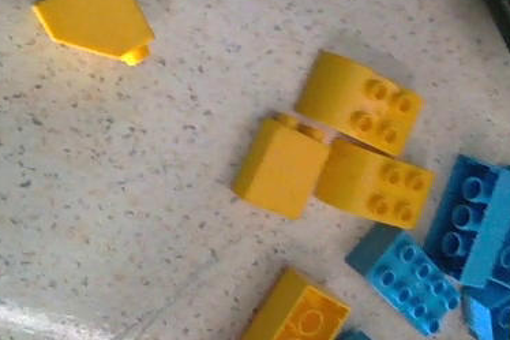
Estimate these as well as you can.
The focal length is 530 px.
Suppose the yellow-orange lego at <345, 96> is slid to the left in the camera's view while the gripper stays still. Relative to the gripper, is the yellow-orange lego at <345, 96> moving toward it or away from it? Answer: toward it
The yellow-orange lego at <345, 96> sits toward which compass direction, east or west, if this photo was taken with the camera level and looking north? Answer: east
